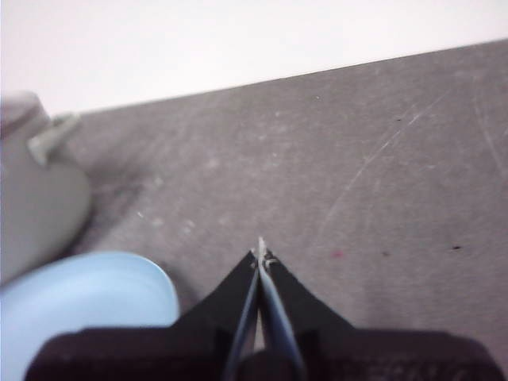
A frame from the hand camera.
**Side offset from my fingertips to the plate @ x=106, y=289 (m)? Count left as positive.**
+0.133

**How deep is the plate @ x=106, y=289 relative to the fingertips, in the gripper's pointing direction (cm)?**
14.4

